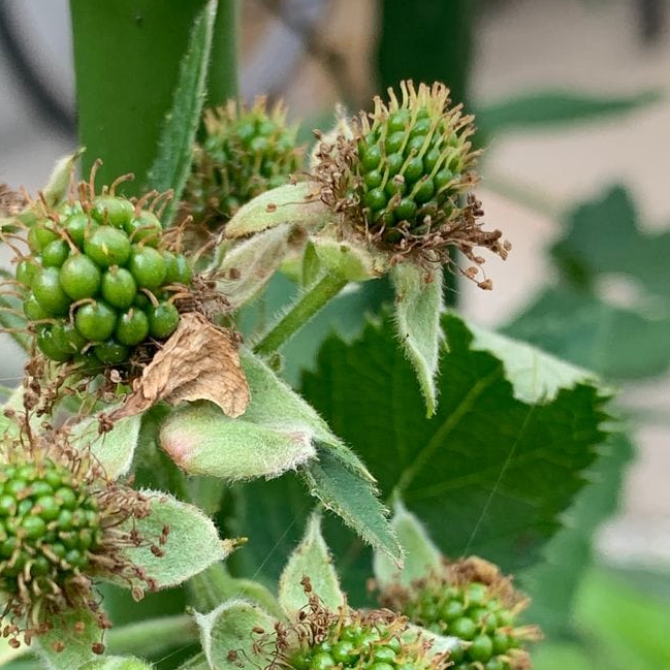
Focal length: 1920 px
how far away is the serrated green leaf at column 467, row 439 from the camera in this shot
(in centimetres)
about 19.3 centimetres
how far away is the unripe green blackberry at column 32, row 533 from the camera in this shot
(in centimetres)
about 16.5 centimetres
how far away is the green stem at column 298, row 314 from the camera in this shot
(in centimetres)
about 16.9 centimetres
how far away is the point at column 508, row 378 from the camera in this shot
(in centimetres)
about 18.9 centimetres
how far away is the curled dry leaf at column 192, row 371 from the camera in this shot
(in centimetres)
about 15.7 centimetres
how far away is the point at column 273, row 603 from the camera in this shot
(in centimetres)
about 17.5 centimetres
